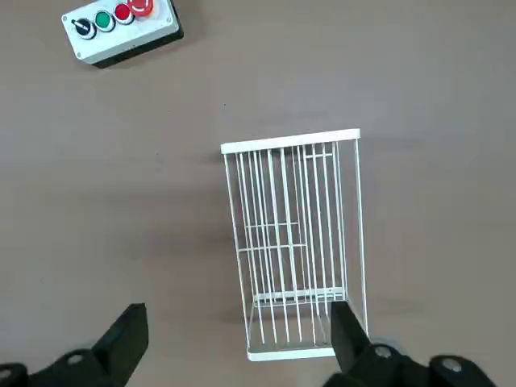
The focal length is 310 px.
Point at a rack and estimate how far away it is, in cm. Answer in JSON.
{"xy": [294, 243], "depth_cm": 59.6}
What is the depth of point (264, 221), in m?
0.588
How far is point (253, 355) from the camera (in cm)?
43.9
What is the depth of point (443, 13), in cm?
52.1
